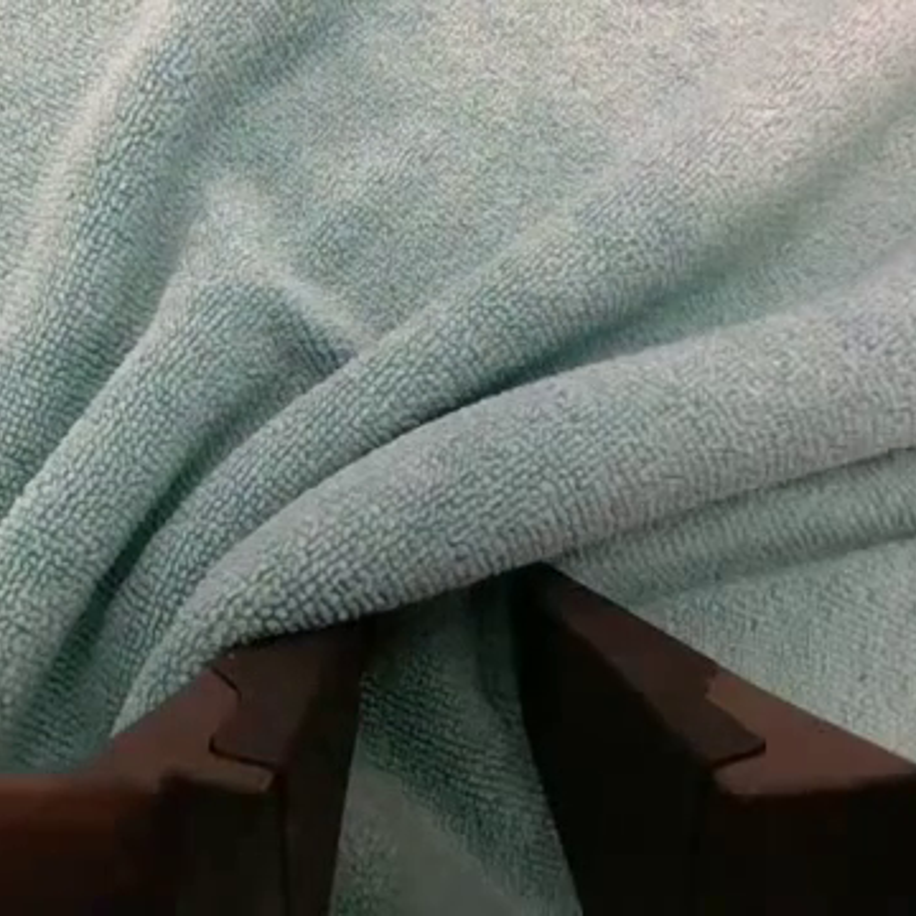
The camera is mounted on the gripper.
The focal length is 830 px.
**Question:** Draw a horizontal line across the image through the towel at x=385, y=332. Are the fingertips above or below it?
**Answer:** below

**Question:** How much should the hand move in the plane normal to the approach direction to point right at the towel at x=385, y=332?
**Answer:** 0.8 cm to the left; 3.5 cm up

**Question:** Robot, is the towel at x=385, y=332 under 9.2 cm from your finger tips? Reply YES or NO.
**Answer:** YES

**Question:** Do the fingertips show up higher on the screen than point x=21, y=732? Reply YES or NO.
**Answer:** YES

